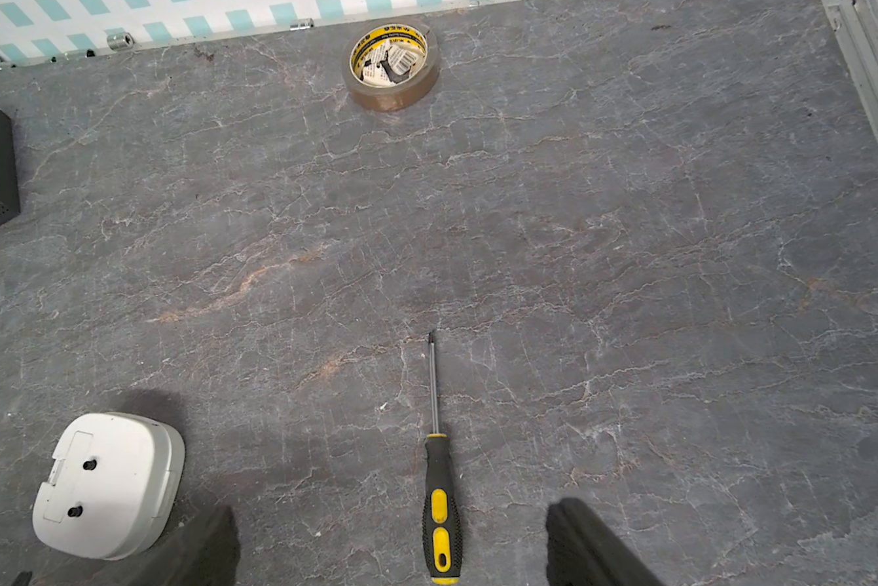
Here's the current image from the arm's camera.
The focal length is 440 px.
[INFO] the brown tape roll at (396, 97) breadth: 10.3 centimetres
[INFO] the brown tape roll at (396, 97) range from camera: 44.8 centimetres
